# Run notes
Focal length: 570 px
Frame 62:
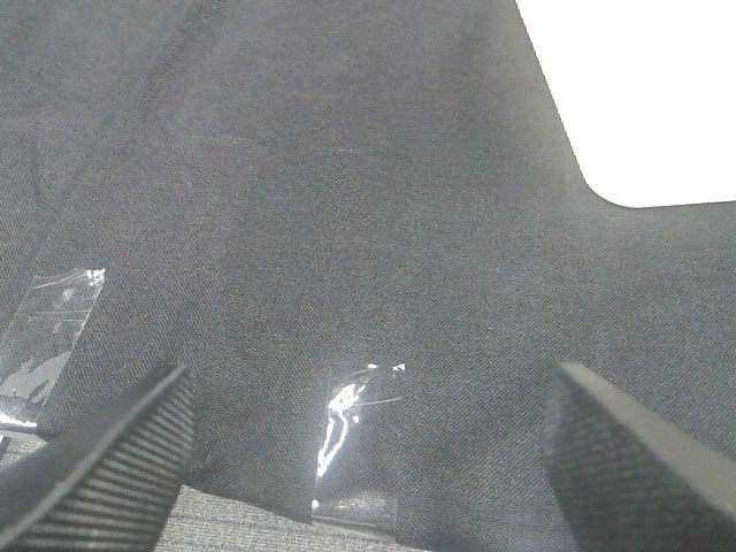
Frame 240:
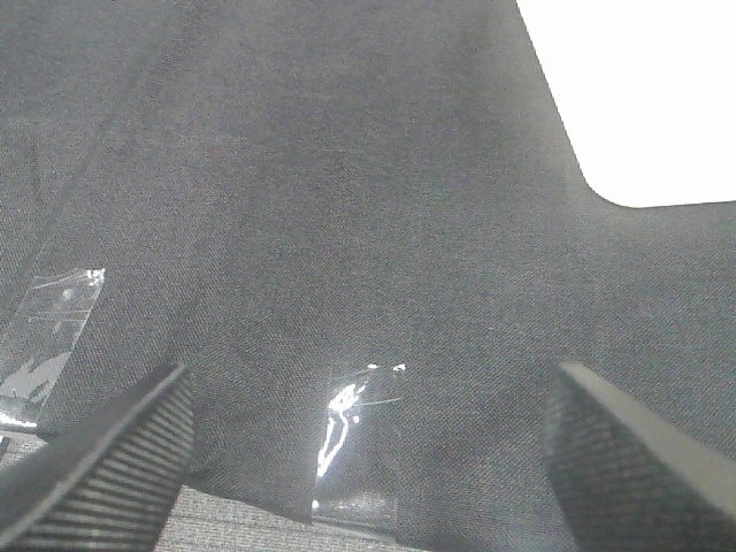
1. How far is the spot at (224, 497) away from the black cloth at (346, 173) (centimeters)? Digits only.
23.7
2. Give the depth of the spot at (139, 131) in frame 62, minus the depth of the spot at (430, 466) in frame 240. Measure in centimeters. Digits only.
13.6
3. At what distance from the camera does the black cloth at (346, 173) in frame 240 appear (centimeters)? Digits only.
43.6
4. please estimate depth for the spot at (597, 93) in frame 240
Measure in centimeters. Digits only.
47.4
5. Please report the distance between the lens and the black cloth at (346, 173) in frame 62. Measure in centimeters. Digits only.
43.6
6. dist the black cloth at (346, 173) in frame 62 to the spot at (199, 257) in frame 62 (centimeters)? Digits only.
12.5
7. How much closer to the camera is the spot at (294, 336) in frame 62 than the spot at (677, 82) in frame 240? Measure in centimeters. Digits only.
11.8
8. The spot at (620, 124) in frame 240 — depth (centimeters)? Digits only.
45.5
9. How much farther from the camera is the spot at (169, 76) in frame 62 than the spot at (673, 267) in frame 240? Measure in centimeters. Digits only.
10.3
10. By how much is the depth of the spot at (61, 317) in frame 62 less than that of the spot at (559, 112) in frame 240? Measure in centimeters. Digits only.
9.6
